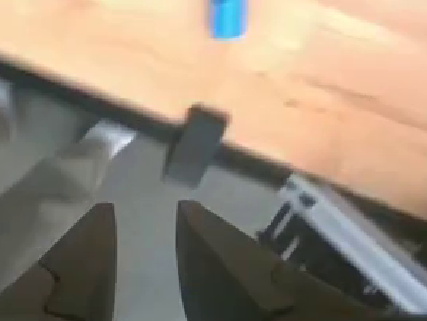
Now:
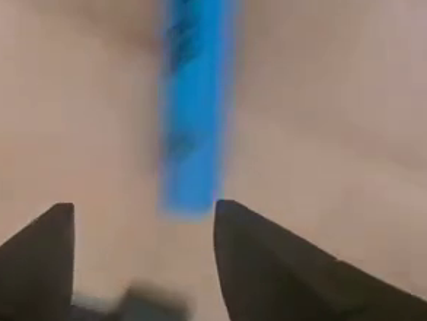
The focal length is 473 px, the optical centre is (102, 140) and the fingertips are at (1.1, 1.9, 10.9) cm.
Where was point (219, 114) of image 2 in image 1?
out of view
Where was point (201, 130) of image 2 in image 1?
out of view
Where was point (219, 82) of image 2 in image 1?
out of view
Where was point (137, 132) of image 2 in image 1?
out of view
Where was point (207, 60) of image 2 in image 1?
out of view
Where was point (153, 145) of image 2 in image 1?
[203, 5]
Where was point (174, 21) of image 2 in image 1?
out of view
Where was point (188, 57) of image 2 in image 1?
out of view
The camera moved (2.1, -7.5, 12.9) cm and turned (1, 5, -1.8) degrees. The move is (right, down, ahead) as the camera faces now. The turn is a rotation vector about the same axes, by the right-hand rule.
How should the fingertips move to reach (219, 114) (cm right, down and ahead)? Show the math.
Same point in image 1: out of view, so can't triangulate
Estimated depth ≈ 13.8 cm
Right of the camera = (x - centre x) × depth / focal length = (219 - 102) × 13.8 / 473 = 3.4 cm
Down from the camera = (y - centre y) × depth / focal length = (114 - 140) × 13.8 / 473 = -0.8 cm
Offset = (right, down, depth) - fingertips = (3.4, -0.8, 13.8) - (1.1, 1.9, 10.9) = (2.3, -2.7, 2.9) cm
Between the fingers? no
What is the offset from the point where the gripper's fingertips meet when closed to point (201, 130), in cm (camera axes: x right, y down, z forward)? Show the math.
Same point in image 1: out of view, so can't triangulate
Estimated depth ≈ 13.7 cm
Right of the camera = (x - centre x) × depth / focal length = (201 - 102) × 13.7 / 473 = 2.9 cm
Down from the camera = (y - centre y) × depth / focal length = (130 - 140) × 13.7 / 473 = -0.3 cm
Offset = (right, down, depth) - fingertips = (2.9, -0.3, 13.7) - (1.1, 1.9, 10.9) = (1.8, -2.2, 2.8) cm
Between the fingers? no
